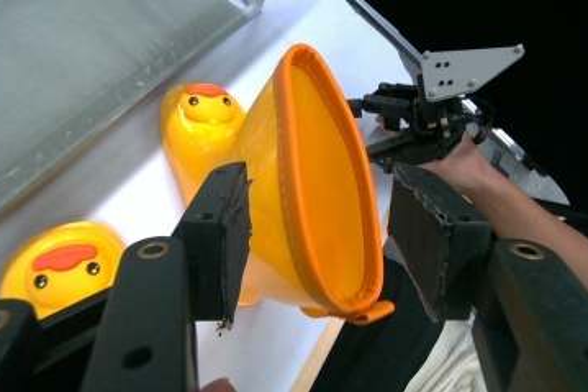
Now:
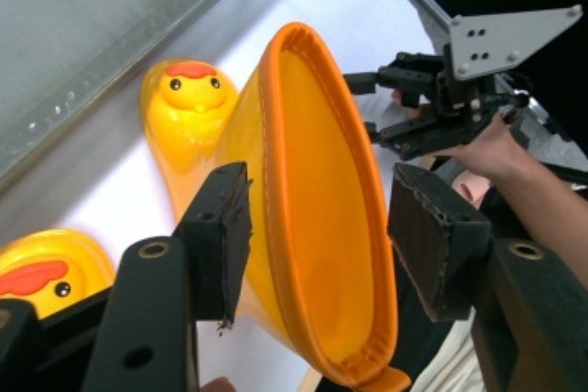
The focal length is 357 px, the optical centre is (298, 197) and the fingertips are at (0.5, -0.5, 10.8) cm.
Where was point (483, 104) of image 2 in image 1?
[451, 121]
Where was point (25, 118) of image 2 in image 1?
[61, 128]
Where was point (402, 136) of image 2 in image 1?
[385, 152]
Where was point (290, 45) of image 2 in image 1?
[297, 61]
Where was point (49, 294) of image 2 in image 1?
[82, 271]
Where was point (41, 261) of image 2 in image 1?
[74, 245]
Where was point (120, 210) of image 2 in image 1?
[138, 208]
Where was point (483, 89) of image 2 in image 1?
[451, 110]
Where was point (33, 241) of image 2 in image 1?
[63, 231]
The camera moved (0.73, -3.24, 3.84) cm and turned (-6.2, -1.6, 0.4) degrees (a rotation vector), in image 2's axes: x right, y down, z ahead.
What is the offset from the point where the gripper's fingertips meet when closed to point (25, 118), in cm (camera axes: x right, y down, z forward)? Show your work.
Match in image 1: (61, 128)
Lens distortion: small
Corrected for the turn = (61, 128) rotated by (6.2, 1.6, -0.4) degrees = (68, 90)
Disparity in x = 68 − 25 = 43 px
Pixels from centre = 68 − 298 = -230 px
Depth = (focal length × move right − pixels from centre × move ahead) / disparity = (357 × 0.73 − (-230) × 3.84) / 43 = (260.61 − (-883.2)) / 43 = 1143.81 / 43 = 26.6 cm
Right of the camera ≈ -20.6 cm
Down from the camera ≈ -5.9 cm
From the fingertips = (right, down, depth) − fingertips = (-20.6, -5.9, 26.6) − (0.5, -0.5, 10.8) = (-21.1, -5.4, 15.8) cm
Between the fingers? no
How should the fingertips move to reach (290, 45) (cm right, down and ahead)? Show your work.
Match in image 1: (297, 61)
Lens distortion: small
Corrected for the turn = (297, 61) rotated by (6.2, 1.6, -0.4) degrees = (306, 15)
Disparity in y = 15 − 45 = -30 px
Pixels from centre = 15 − 197 = -182 px
Depth = (focal length × move down − pixels from centre × move ahead) / disparity = (357 × (-3.24) − (-182) × 3.84) / (-30) = (-1156.68 − (-698.88)) / (-30) = -457.8 / (-30) = 15.3 cm
Right of the camera = (x − centre x) × depth / focal length = (290 − 298) × 15.3 / 357 = -0.3 cm
Down from the camera = (y − centre y) × depth / focal length = (45 − 197) × 15.3 / 357 = -6.5 cm
From the fingertips = (right, down, depth) − fingertips = (-0.3, -6.5, 15.3) − (0.5, -0.5, 10.8) = (-0.8, -6.0, 4.5) cm
Between the fingers? no
